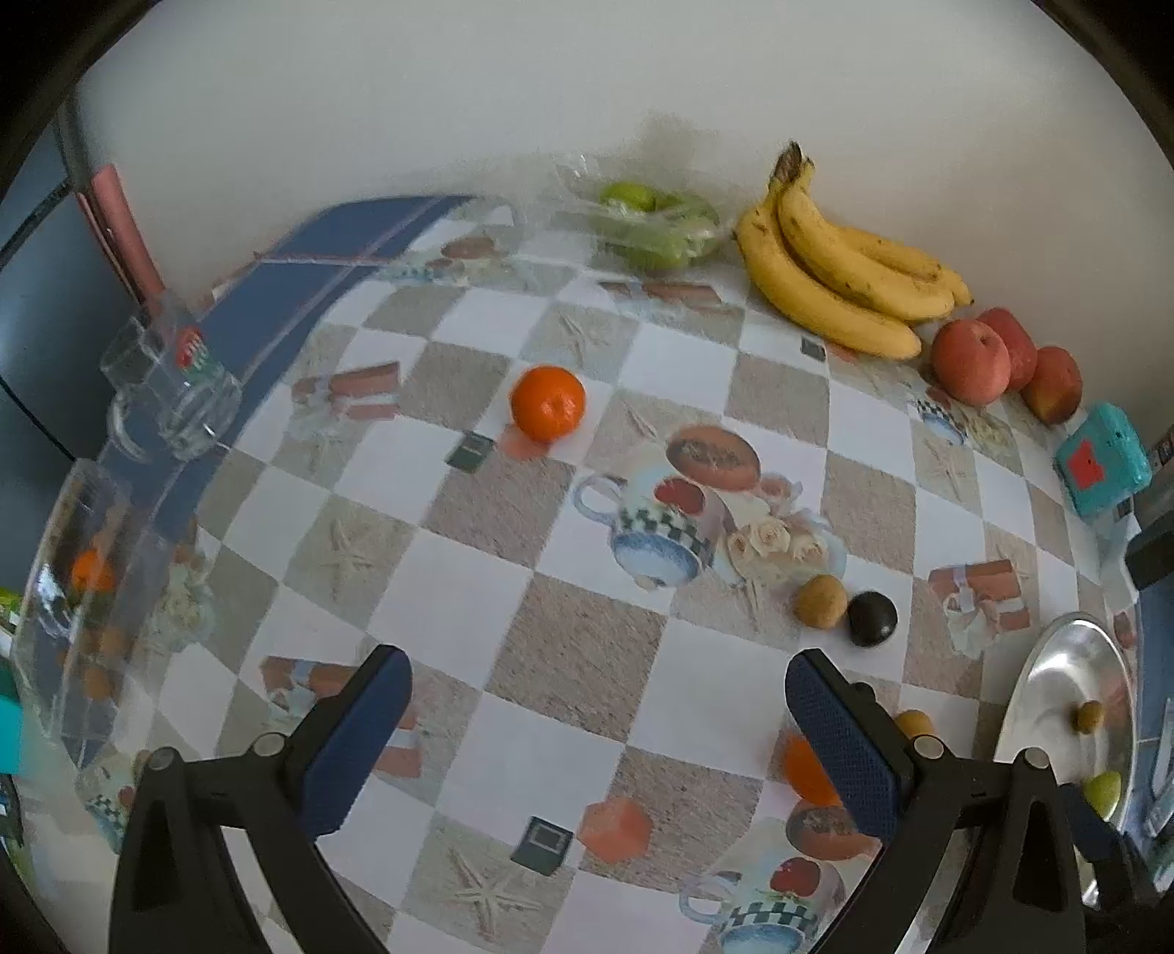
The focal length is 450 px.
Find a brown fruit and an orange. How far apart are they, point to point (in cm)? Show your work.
Brown fruit: pixel (821, 601), depth ≈ 18.8 cm
Orange: pixel (548, 402), depth ≈ 22.4 cm
Difference in the image plane ≈ 16.1 cm
Depth difference = 22.4 - 18.8 = 3.6 cm
Distance = √(difference in the image plane² + depth difference²) = √(16.1² + 3.6²) = 16.5 cm
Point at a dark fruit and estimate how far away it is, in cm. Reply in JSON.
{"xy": [870, 610], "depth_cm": 18.4}
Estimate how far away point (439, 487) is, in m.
0.236
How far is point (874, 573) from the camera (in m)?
0.212
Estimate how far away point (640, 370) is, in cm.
27.1
